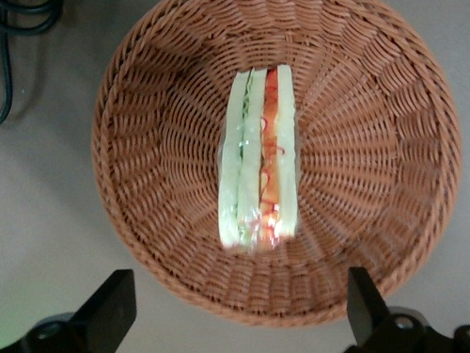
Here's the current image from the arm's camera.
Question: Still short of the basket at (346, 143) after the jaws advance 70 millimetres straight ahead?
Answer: Yes.

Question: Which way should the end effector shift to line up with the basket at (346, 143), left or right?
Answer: Right.

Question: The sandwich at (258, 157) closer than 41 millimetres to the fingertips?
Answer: No.

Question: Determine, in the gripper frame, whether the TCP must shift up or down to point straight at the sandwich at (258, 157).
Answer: Up.

